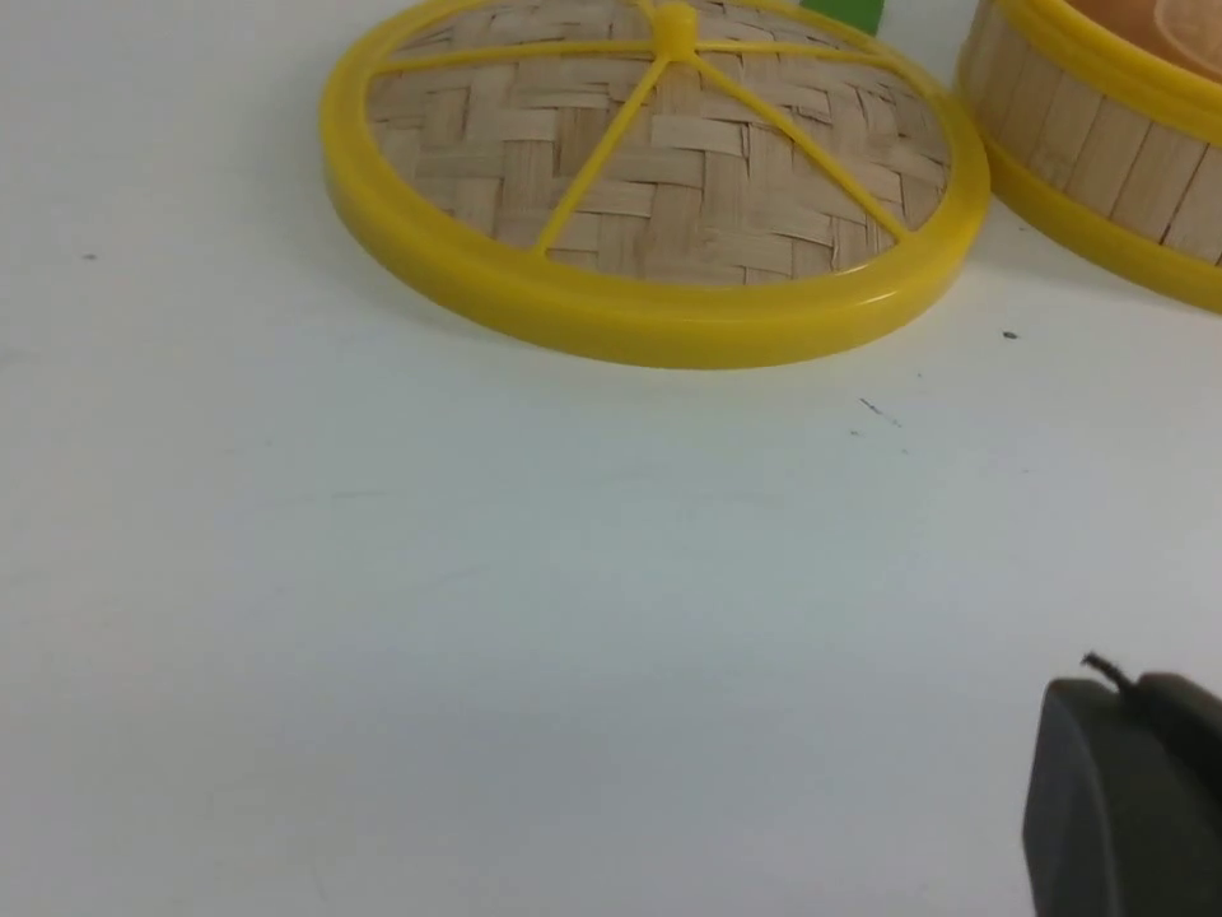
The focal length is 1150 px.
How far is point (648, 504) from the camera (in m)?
0.306
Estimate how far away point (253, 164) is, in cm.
40.2
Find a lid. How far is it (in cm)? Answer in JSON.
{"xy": [670, 182], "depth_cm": 37.4}
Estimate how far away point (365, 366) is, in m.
0.332
